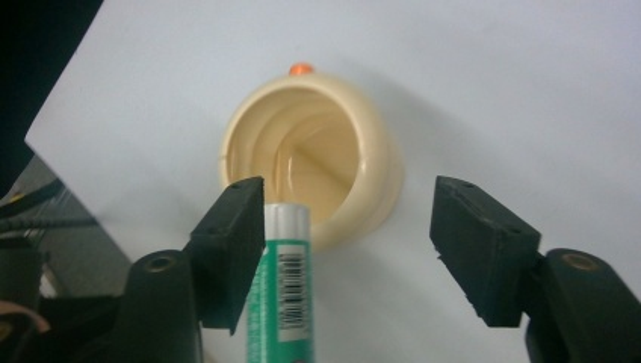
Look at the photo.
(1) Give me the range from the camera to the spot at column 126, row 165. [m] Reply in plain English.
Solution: Looks like 0.339 m.
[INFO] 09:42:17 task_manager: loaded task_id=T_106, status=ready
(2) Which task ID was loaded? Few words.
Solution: T_106
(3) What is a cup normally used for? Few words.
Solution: Holding drinks
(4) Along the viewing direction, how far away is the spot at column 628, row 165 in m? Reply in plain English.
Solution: Estimated at 0.201 m.
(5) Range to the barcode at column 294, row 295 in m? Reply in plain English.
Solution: Approximately 0.135 m.
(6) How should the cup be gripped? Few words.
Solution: Gently, by its sides
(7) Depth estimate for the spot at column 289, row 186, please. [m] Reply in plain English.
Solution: Roughly 0.272 m.
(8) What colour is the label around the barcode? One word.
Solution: Green
